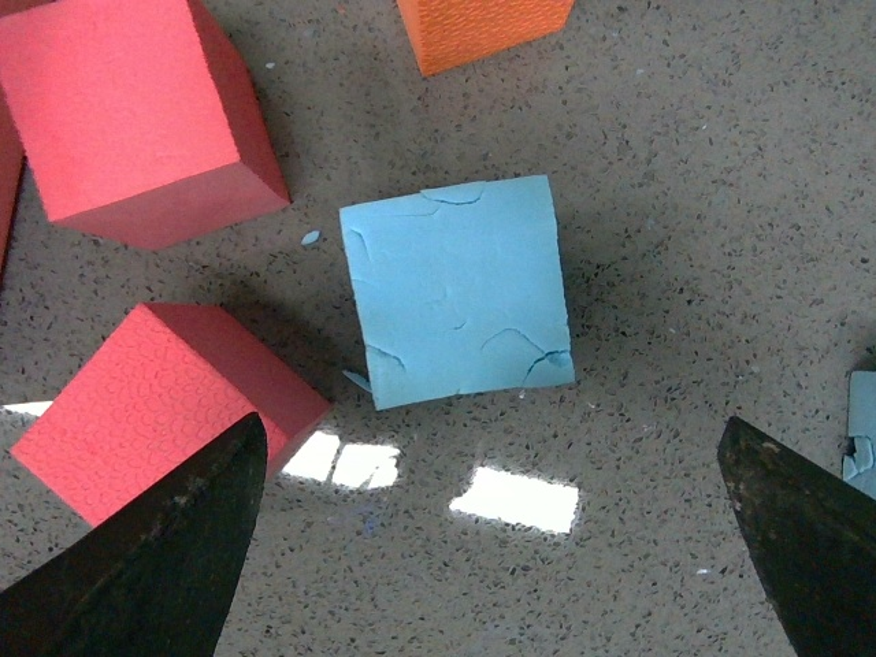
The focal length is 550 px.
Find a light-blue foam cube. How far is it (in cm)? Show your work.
Position in the image: (459, 290)
Endpoints: (435, 189), (464, 395)
Apparent size = √((464 - 435)² + (395 - 189)²) = 208 px
True size ≈ 5.9 cm
Distance from the camera = focal length · true size / apparent size = 550 · 5.9 / 208 = 15.6 cm
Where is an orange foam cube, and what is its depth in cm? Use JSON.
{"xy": [479, 28], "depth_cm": 19.2}
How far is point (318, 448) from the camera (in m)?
0.21
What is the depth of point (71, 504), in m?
0.15
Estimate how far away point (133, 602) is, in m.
0.06
